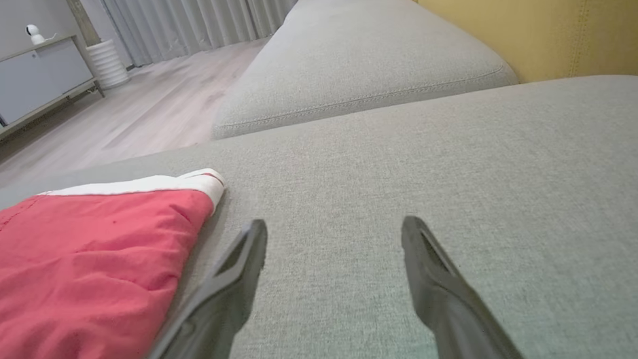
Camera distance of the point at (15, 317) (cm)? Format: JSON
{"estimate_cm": 16.7}

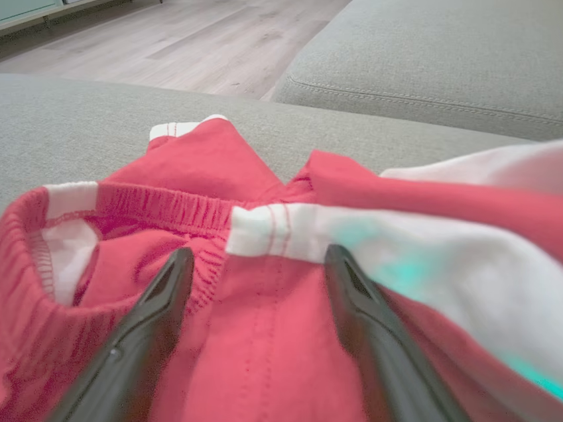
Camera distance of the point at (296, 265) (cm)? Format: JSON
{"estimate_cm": 10.7}

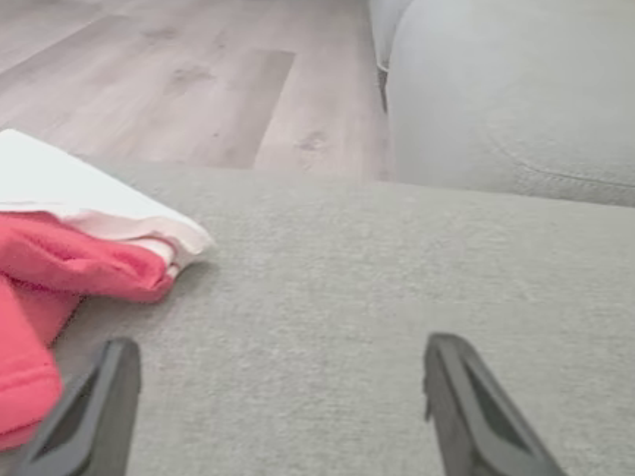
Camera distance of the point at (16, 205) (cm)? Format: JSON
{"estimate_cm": 28.2}

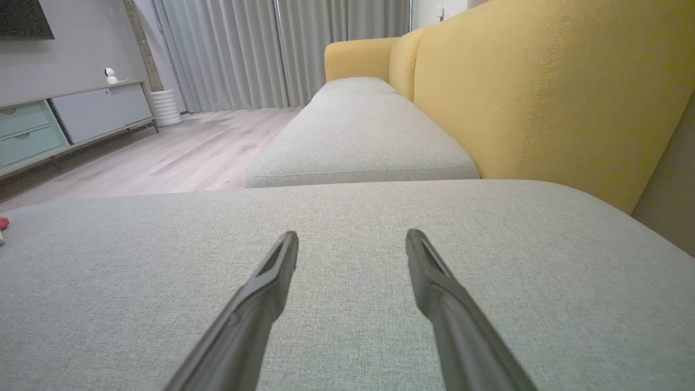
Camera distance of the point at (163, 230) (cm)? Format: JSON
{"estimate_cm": 32.0}

